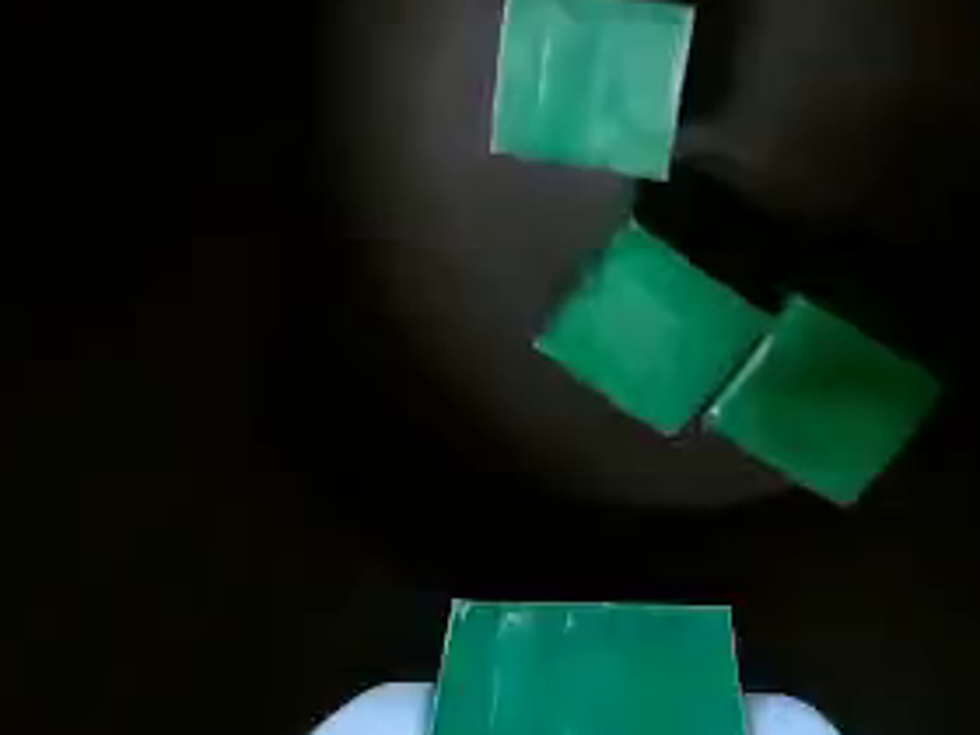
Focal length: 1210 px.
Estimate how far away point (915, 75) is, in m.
0.158
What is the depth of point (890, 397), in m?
0.155
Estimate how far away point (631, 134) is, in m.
0.151
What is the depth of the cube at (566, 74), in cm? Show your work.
True span ≈ 2.3 cm
Edge pixels: (499, 64), (682, 93)
Apparent span = sqrt((682 - 499)^2 + (93 - 64)^2) = 185 px
Distance = focal length * true span / apparent span = 1210 * 2.3 / 185 = 15.0 cm
